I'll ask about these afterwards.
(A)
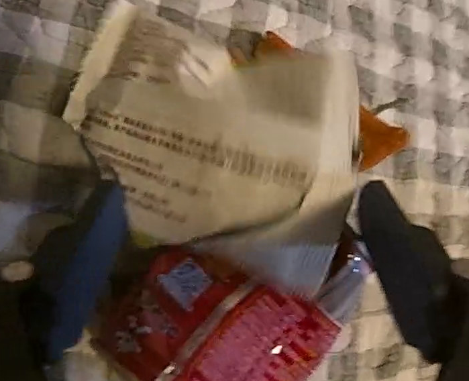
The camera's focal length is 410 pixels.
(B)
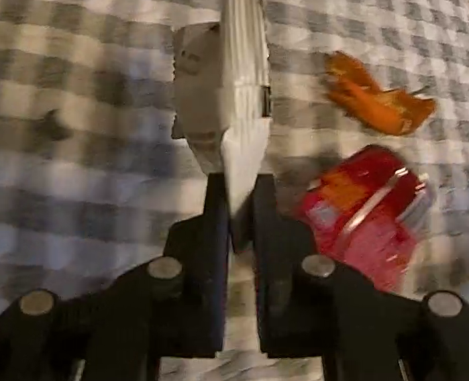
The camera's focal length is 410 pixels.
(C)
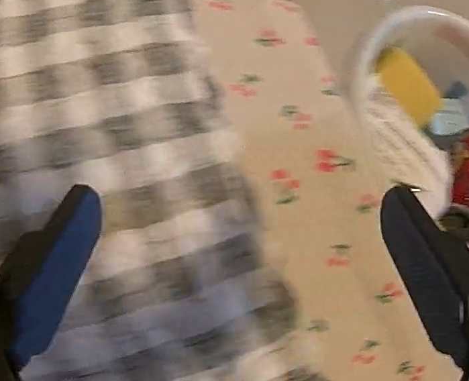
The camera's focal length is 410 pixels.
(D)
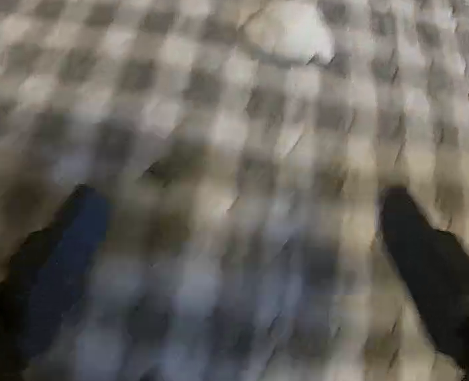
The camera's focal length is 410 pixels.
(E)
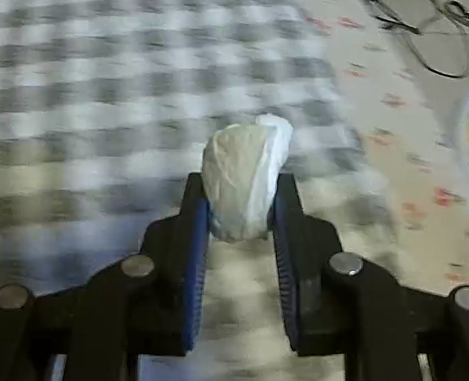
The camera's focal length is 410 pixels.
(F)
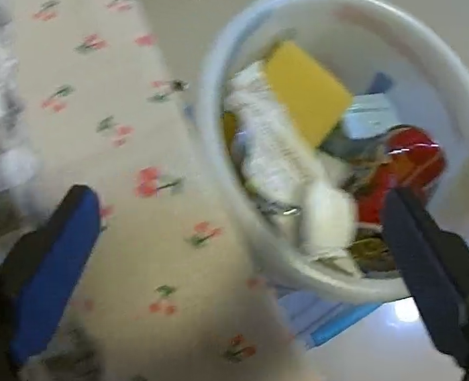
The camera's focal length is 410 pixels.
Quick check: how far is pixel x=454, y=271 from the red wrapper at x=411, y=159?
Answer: 17 cm
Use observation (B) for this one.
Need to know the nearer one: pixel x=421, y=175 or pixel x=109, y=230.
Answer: Pixel x=109, y=230
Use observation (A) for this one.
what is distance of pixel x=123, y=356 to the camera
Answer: 11 cm
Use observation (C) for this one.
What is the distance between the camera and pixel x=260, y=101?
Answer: 21 cm
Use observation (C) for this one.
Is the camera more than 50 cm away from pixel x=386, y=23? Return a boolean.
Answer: False
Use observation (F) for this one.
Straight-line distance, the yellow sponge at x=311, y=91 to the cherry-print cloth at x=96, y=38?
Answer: 13 cm
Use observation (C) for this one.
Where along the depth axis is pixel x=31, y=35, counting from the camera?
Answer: 18 cm
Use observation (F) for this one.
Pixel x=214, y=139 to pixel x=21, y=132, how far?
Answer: 8 cm
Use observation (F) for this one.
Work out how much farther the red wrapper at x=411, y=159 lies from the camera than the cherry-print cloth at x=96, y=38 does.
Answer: 5 cm
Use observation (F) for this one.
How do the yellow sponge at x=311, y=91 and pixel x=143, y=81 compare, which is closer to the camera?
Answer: Pixel x=143, y=81
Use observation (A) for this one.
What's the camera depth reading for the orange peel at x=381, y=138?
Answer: 16 cm
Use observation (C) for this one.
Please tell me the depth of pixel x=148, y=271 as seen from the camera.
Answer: 17 cm
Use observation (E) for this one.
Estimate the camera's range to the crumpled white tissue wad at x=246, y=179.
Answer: 11 cm
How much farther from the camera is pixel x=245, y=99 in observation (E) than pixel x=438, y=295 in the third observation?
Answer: 15 cm
